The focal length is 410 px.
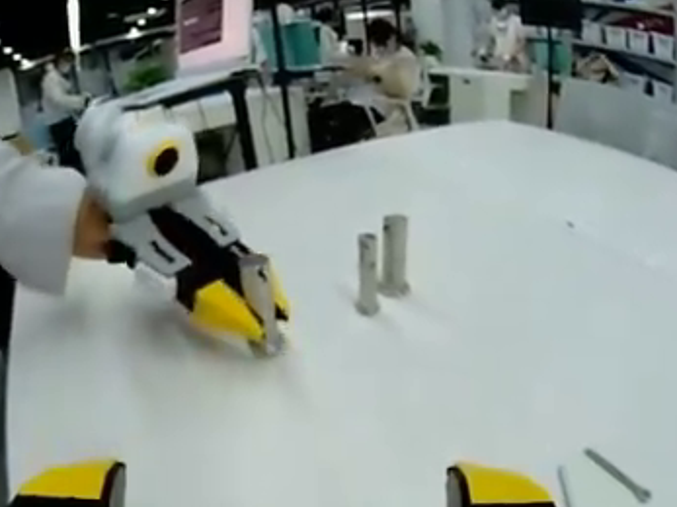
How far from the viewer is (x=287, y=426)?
219mm

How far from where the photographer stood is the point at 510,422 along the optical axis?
21.1 cm

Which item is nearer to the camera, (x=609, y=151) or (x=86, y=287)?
(x=86, y=287)

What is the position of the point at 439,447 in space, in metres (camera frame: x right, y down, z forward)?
(0.058, 0.102, 0.201)

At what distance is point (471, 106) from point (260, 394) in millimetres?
3577

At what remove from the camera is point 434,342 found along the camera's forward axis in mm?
280

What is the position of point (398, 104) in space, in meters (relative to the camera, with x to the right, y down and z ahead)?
(0.384, -0.896, 2.364)

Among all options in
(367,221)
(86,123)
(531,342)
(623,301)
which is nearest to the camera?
(86,123)

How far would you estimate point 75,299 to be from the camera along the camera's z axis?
352mm

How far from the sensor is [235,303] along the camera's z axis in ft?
0.82

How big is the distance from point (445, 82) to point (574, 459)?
3.83 m

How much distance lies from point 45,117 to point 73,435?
368.3cm

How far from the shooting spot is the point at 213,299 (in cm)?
24.7

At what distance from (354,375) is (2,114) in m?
5.96

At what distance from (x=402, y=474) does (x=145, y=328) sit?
0.23 m

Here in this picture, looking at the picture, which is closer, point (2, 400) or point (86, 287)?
point (2, 400)

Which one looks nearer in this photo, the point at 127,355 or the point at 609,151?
the point at 127,355

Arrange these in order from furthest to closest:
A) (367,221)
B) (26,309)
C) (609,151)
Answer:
(609,151) > (367,221) > (26,309)

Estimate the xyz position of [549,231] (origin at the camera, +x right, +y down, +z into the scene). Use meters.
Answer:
(0.244, -0.029, 0.432)

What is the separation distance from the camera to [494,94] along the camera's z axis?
10.571ft

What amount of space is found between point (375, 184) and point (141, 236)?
389mm

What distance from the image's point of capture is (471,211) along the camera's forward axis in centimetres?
48.4

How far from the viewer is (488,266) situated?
370 mm
